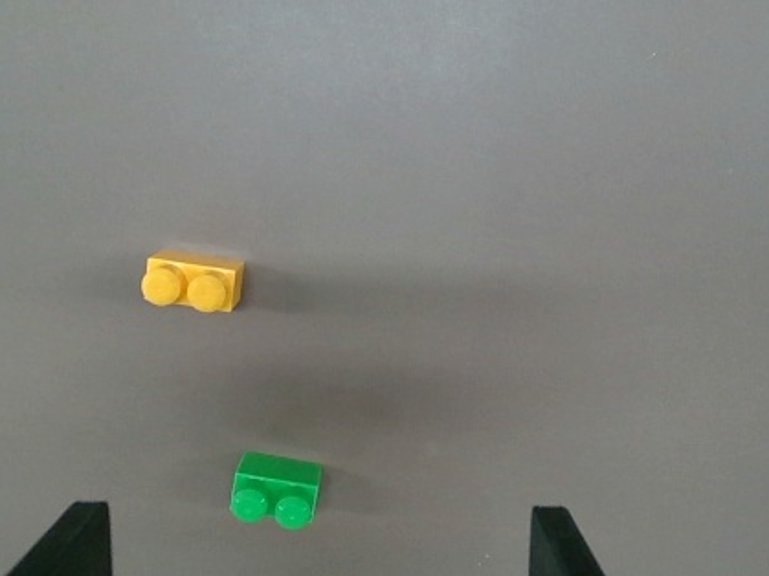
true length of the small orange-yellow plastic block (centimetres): 6.6
